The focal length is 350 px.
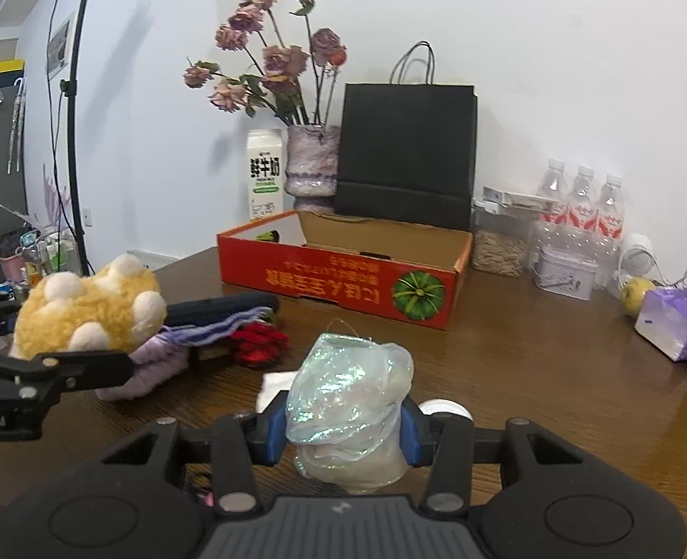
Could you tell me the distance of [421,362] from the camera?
1.083 feet

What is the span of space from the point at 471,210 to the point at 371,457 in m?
0.542

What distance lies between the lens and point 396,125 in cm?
59.5

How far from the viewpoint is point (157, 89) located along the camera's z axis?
0.942m

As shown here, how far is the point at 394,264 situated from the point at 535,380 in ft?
0.632

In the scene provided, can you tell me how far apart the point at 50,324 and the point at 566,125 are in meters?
0.777

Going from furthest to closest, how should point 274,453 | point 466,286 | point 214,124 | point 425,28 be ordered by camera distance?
point 214,124 > point 425,28 > point 466,286 > point 274,453

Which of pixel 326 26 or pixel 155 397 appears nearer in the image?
pixel 155 397

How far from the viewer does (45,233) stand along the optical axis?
4.306ft

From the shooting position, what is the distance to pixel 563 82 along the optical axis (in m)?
0.512

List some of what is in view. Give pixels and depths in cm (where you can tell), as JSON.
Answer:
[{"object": "red fabric flower", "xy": [259, 343], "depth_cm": 29.2}, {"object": "white cloth", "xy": [273, 389]}, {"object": "white cap", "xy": [444, 408]}, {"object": "lilac fuzzy sock", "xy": [152, 367], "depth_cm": 26.3}, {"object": "dark case", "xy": [221, 308], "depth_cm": 31.6}]

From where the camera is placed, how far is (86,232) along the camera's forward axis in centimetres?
138.8

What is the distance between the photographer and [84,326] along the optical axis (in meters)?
0.136

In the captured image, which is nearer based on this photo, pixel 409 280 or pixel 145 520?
pixel 145 520

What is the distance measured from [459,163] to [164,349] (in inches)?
20.35

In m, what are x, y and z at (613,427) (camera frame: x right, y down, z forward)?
(0.245, 0.125, 0.228)

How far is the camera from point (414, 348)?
35.3 cm

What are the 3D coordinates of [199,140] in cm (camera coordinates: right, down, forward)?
(-42.4, -42.1, 93.2)
